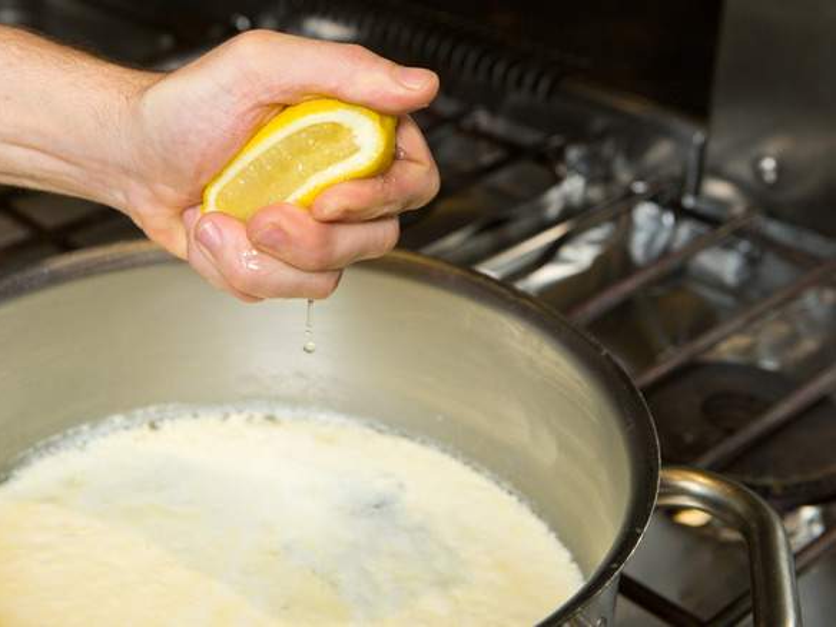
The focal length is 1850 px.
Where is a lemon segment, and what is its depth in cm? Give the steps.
Position in the image: (302, 156)
Endpoints: (203, 198), (395, 118)
Span in the image = √((395 - 203)² + (198 - 118)²) = 208 px
True span ≈ 6.8 cm
Depth = focal length × true span / span in the image = 1850 × 6.8 / 208 = 60.5 cm
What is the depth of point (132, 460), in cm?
73.8
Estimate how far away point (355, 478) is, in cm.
72.7
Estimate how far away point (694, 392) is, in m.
0.756
